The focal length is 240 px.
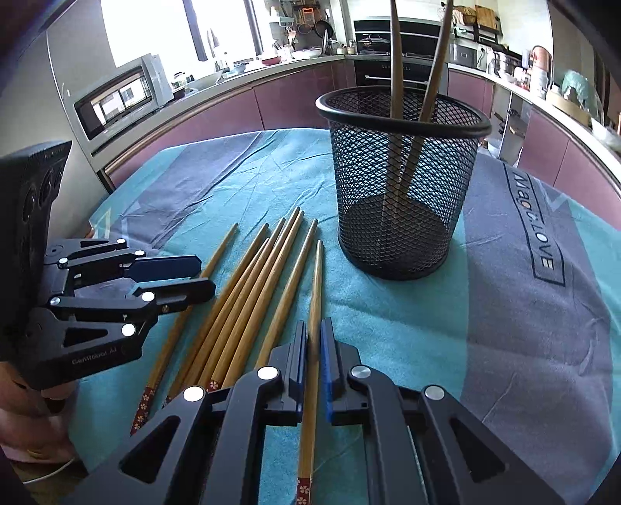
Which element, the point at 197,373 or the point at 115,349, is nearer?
the point at 115,349

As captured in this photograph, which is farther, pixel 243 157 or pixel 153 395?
pixel 243 157

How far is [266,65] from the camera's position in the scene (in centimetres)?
122.4

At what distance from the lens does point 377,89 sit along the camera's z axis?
0.381 feet

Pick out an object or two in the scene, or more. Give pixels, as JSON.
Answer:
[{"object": "silver microwave", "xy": [120, 97]}]

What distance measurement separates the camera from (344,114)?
0.079 m

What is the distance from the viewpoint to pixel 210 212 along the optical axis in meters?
0.216

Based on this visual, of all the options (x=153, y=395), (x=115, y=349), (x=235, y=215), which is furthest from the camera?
(x=235, y=215)

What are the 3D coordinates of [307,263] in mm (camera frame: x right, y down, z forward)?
(-3, -4, 160)

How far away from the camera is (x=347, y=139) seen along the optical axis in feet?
0.306

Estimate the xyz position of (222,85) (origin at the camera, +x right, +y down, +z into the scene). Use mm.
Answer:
(-338, -691, 653)

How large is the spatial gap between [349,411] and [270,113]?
1.235 metres

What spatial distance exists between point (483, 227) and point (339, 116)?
0.151 m

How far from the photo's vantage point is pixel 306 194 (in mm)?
208

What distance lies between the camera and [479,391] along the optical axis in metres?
0.089

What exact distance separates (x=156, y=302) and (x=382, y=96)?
18.6 centimetres

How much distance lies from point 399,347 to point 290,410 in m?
0.073

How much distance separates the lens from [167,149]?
1.279ft
